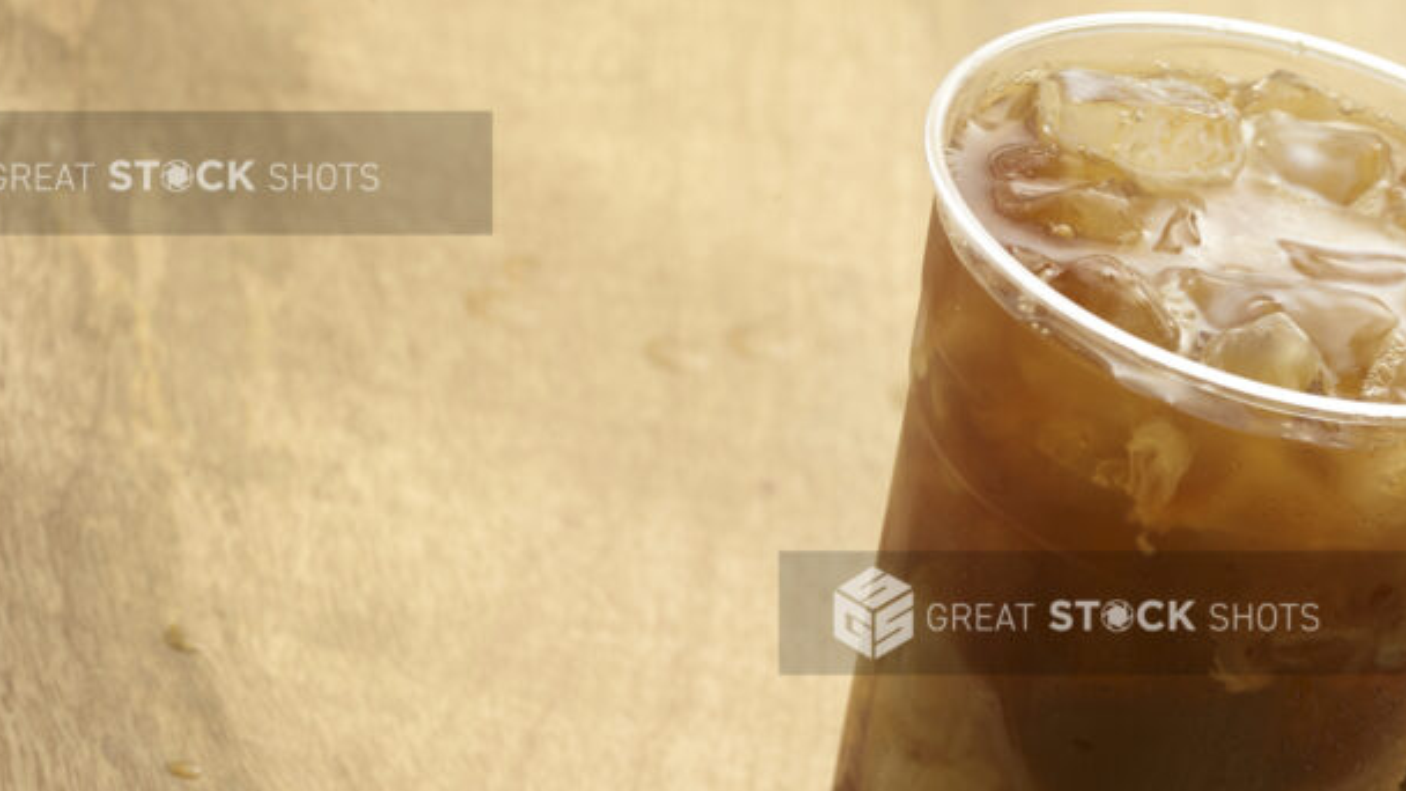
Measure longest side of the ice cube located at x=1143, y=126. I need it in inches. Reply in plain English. Somewhere around 1.0 inches.
